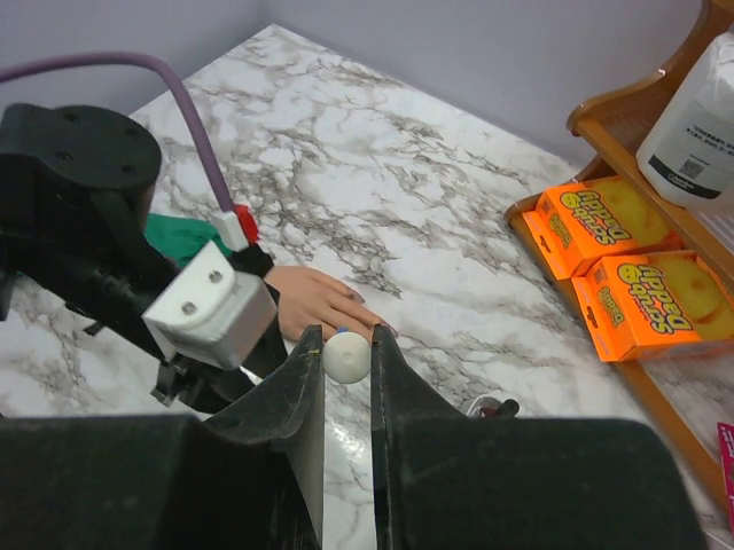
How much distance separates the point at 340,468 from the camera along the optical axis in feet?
1.44

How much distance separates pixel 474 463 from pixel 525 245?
0.57m

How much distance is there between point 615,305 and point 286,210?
41.3 cm

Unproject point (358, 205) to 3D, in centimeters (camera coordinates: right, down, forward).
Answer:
(-1.6, -9.7, 61.0)

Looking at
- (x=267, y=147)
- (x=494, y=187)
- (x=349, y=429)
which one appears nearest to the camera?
(x=349, y=429)

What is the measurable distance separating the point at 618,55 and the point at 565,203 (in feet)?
0.60

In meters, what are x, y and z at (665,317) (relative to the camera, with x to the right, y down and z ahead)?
(0.293, 0.040, 0.442)

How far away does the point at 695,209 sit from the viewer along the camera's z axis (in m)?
0.39

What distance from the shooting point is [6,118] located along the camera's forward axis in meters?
0.20

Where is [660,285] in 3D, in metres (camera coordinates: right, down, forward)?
(0.300, 0.009, 0.461)

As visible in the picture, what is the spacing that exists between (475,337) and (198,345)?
14.29 inches

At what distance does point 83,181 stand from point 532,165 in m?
0.58

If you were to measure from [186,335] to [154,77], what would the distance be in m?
0.72

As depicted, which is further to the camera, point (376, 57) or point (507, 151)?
point (376, 57)

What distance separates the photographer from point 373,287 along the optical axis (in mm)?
543

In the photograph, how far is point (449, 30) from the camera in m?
0.64

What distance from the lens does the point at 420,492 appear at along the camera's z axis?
0.04m

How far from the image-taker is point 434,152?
65.9 centimetres

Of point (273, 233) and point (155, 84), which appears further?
point (155, 84)

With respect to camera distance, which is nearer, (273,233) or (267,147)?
(273,233)

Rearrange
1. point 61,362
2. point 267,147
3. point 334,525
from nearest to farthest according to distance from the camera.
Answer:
point 334,525, point 61,362, point 267,147

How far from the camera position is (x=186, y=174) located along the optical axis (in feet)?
2.13

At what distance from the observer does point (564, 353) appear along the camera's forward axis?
49.2 cm
